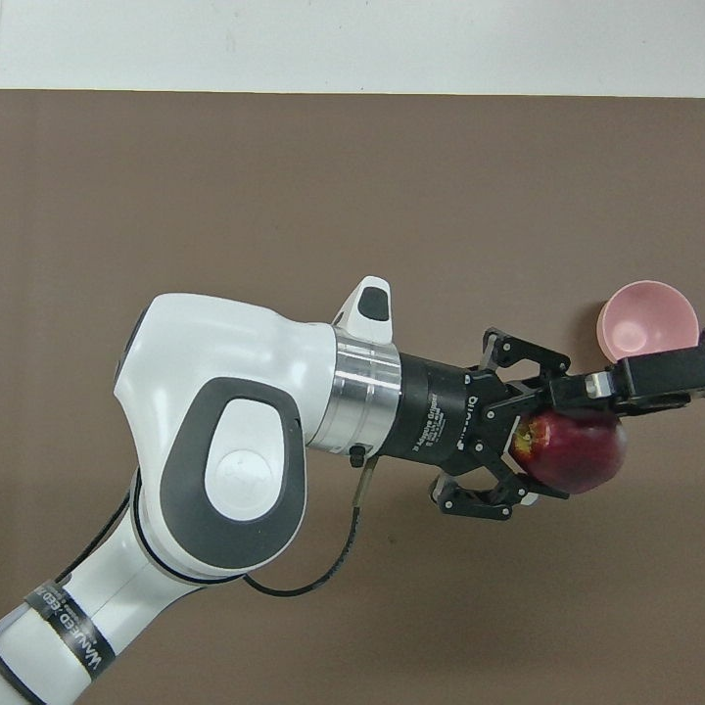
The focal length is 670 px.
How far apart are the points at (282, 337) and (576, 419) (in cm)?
23.3
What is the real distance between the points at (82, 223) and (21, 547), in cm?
42.6
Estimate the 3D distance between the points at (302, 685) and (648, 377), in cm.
58.7
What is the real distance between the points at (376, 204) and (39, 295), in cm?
46.7
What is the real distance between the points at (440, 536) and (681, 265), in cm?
48.6
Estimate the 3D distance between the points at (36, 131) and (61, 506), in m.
0.51
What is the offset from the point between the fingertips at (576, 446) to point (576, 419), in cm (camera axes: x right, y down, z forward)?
-1.5, -2.5, -3.3
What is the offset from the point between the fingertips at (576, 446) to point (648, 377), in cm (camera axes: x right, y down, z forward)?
1.1, -5.8, -8.3
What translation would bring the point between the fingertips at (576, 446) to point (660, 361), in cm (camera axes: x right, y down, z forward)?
2.1, -6.8, -8.0
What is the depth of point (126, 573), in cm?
46.3
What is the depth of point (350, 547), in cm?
84.9
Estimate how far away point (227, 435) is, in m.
0.39
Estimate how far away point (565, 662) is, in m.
0.83
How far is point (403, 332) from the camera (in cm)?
88.6
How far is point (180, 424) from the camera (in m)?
0.40
